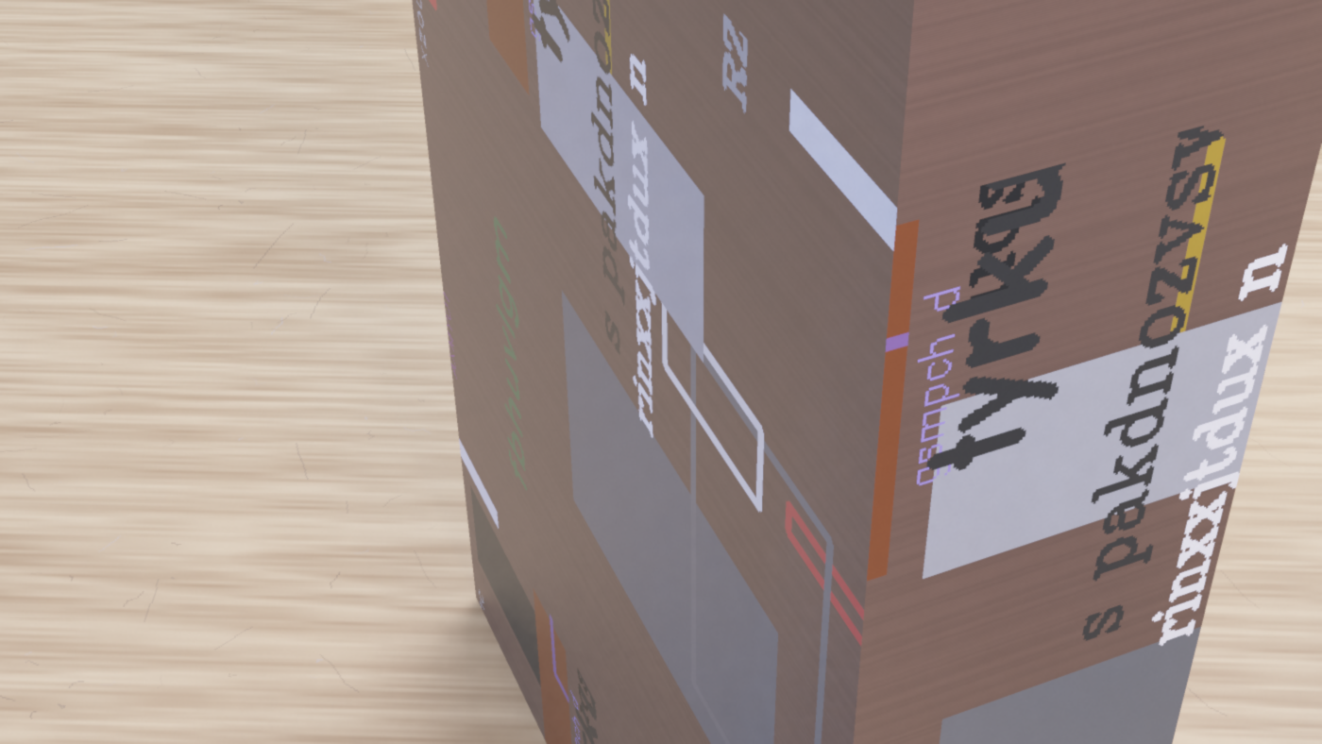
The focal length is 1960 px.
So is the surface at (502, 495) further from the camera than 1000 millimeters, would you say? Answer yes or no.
No.
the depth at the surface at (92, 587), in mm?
504 millimeters.
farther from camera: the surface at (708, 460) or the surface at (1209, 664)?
The surface at (1209, 664).
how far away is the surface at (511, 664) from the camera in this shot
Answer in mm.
478 millimeters.
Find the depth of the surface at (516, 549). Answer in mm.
435 millimeters.
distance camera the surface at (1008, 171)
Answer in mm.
207 millimeters.
